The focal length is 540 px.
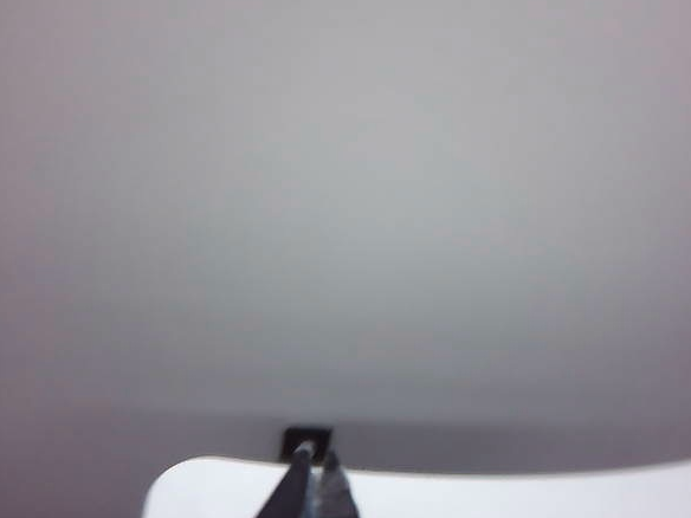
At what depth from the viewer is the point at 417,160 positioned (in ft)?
2.465

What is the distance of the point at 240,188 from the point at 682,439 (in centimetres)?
102.6

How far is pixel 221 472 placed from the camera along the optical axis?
1.759 ft

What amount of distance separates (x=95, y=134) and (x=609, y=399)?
977 mm

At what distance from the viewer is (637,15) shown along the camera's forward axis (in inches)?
26.96

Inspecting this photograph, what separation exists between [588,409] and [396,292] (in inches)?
18.83

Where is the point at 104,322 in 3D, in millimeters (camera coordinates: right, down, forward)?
(-365, 96, 837)

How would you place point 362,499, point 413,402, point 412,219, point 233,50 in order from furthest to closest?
point 413,402
point 412,219
point 233,50
point 362,499

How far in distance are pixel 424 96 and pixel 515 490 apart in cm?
49.0

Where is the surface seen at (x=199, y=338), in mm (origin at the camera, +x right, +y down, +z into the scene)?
(-232, 127, 867)

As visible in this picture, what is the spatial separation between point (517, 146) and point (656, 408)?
65.1 centimetres

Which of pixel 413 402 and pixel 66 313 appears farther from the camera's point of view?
pixel 413 402

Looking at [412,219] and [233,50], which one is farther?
[412,219]

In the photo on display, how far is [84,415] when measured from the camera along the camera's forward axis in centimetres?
92.1

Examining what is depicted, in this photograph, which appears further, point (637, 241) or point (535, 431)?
point (535, 431)

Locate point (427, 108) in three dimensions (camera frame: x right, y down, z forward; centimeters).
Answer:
(11.0, -20.3, 71.7)

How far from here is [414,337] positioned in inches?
35.47

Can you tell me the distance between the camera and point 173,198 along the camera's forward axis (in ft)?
2.468

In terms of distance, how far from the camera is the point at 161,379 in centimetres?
89.9

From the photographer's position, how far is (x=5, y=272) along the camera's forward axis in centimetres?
78.4

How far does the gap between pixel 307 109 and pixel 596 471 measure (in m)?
0.945

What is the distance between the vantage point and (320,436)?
99.4cm

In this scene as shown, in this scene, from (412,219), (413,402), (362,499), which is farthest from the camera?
(413,402)
